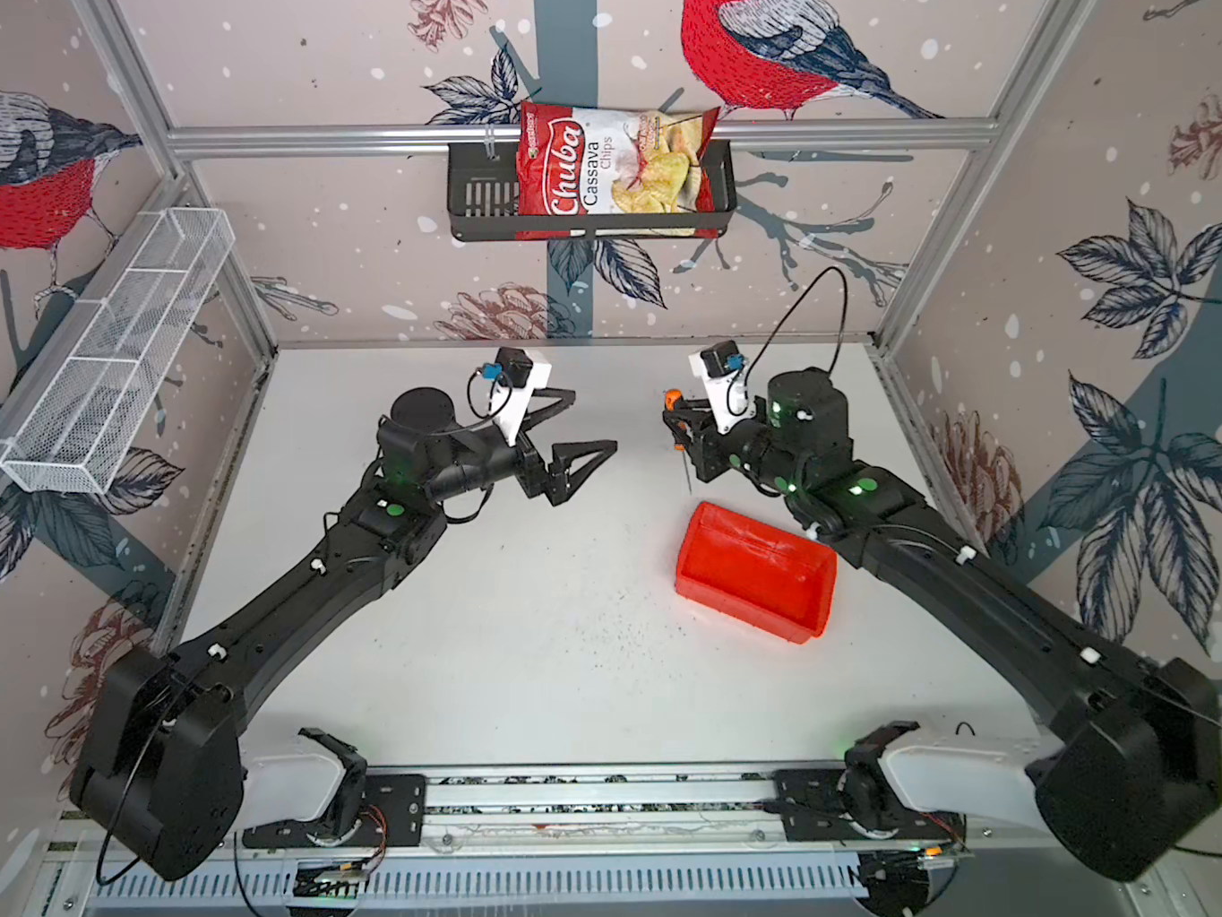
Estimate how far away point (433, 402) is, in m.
0.592
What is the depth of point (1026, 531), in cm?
92.2
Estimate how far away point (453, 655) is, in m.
0.890
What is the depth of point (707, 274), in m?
1.174
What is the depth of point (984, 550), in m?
1.006
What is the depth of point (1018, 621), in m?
0.462
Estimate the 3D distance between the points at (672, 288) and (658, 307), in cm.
5.0
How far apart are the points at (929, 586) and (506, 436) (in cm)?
38.4
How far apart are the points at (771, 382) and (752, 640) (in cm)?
43.4
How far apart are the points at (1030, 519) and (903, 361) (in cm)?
42.6
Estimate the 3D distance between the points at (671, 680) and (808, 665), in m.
0.187
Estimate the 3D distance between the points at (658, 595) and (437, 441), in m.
0.490
